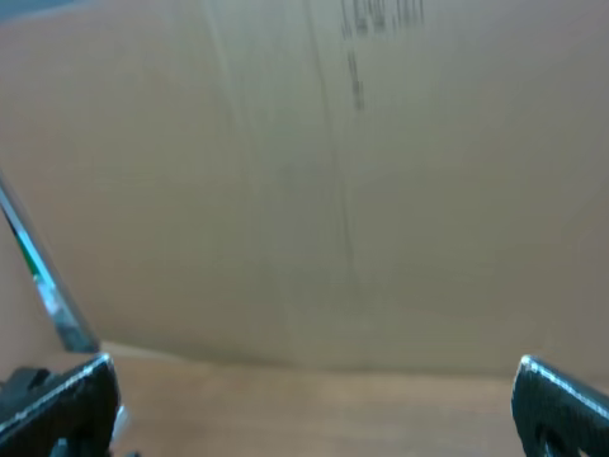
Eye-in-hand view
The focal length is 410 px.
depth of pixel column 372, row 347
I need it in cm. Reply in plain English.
From where the picture was taken, pixel column 372, row 347 is about 80.0cm away.
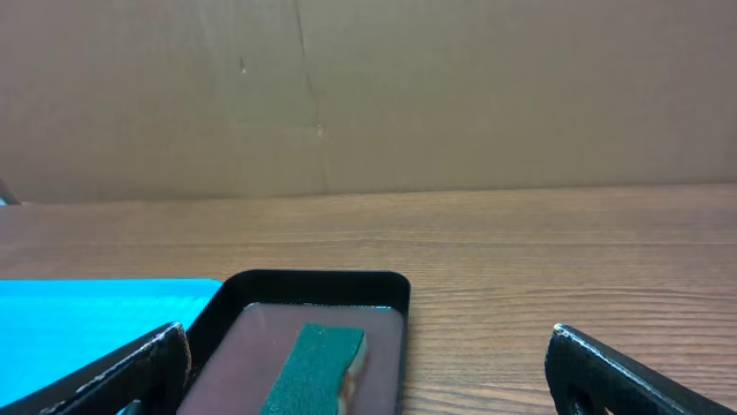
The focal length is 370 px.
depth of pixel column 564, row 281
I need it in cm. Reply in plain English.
From where the picture was taken, pixel column 564, row 281 is about 38.5cm away.
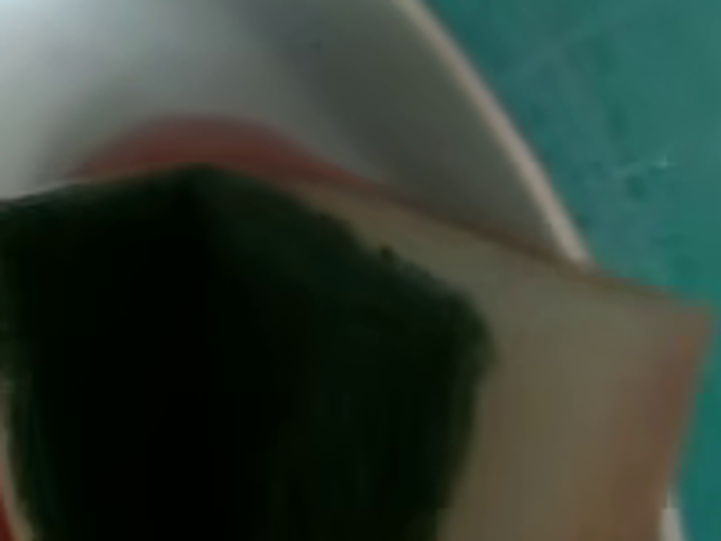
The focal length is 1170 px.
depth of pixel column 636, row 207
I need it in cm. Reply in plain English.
From where the picture was taken, pixel column 636, row 207 is about 11.3cm away.
